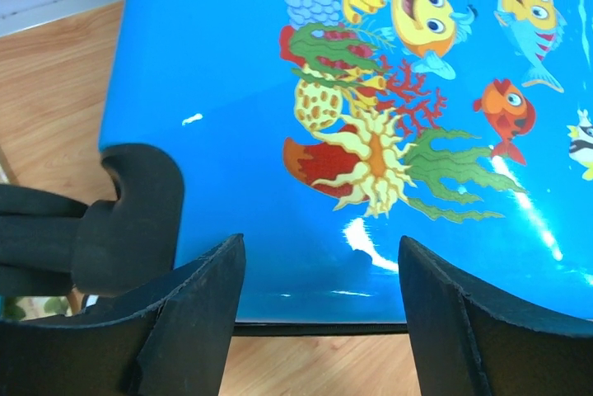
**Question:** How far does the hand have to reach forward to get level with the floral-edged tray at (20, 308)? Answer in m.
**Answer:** approximately 0.039 m

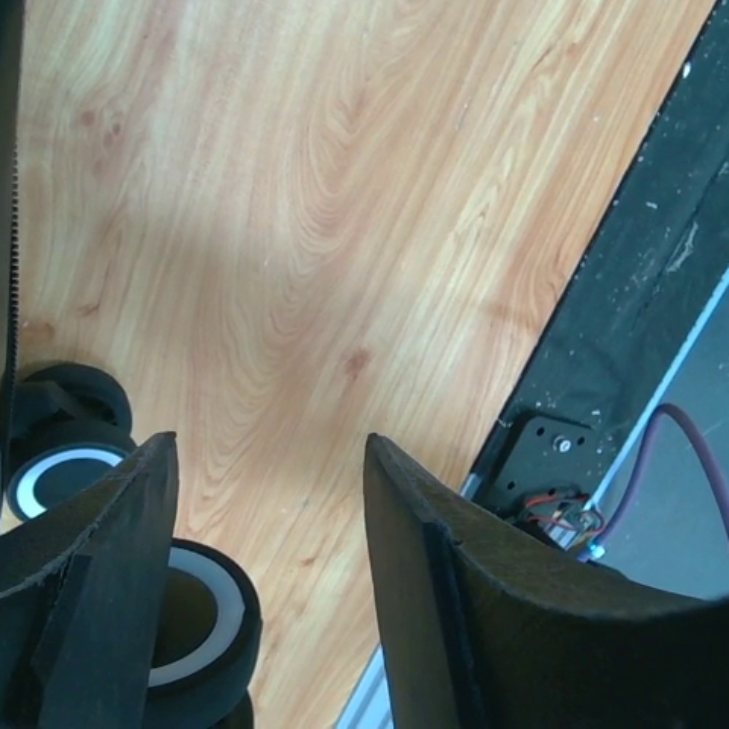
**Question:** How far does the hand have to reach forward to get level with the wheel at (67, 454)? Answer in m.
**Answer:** approximately 0.051 m

